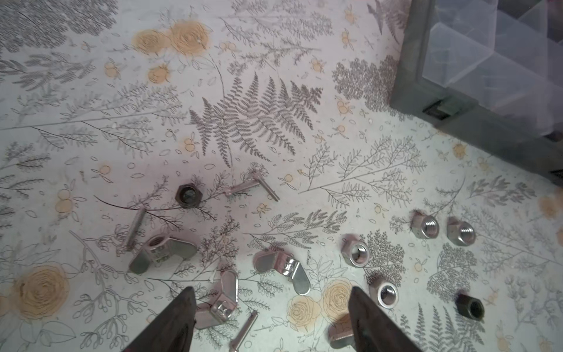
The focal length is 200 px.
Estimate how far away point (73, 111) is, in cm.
19.1
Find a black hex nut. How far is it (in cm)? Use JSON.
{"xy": [188, 194], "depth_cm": 19.1}
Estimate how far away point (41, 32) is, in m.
0.200
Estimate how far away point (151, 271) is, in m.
0.177
